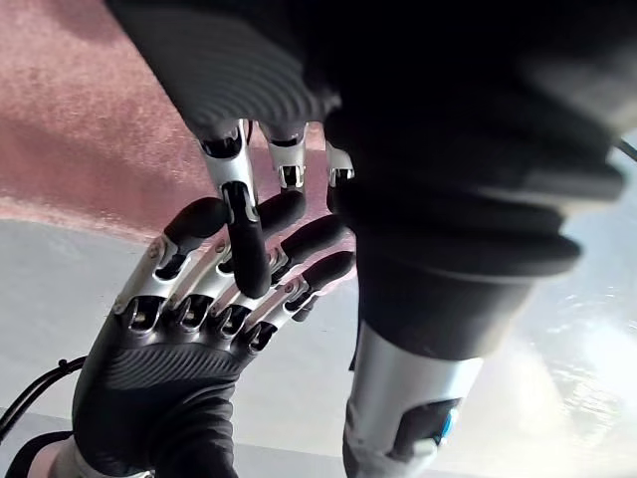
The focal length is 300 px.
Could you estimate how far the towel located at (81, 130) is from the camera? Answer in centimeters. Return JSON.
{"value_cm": 20.5}
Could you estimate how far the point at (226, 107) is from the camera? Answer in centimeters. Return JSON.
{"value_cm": 6.5}
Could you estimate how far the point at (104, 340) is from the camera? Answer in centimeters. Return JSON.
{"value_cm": 13.9}
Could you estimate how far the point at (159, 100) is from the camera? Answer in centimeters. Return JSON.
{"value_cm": 20.4}
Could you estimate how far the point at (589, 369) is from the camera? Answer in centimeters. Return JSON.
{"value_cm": 52.1}
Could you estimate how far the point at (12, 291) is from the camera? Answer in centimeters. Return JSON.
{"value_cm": 37.1}
